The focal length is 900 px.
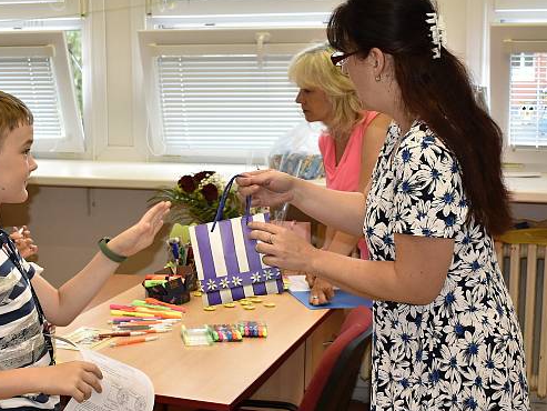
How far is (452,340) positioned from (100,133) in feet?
10.8

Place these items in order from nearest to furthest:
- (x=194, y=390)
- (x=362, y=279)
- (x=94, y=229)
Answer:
(x=362, y=279)
(x=194, y=390)
(x=94, y=229)

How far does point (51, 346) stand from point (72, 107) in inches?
120

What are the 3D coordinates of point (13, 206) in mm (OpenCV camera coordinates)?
(-1325, 2, 4560)

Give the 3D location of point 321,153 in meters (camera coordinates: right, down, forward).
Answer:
(0.20, -0.21, 3.74)

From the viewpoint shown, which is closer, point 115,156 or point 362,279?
point 362,279

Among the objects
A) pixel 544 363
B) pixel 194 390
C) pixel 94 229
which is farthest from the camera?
pixel 94 229

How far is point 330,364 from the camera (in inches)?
92.9

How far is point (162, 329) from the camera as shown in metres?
2.65

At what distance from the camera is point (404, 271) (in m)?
1.73

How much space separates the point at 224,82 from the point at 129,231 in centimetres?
262

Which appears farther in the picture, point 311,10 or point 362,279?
point 311,10

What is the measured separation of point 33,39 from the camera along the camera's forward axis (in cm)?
464

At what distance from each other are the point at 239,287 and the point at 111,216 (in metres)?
1.95

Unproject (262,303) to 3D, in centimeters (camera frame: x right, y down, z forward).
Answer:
(-4, 32, 296)

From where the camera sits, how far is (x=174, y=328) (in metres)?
2.68

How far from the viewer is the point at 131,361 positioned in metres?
2.33

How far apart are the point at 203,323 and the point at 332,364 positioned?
1.74 ft

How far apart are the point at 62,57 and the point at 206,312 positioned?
2277 mm

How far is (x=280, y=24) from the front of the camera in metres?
4.43

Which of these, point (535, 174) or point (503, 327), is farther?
point (535, 174)

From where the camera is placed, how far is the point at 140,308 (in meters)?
2.84

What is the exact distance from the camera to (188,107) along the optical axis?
15.1ft
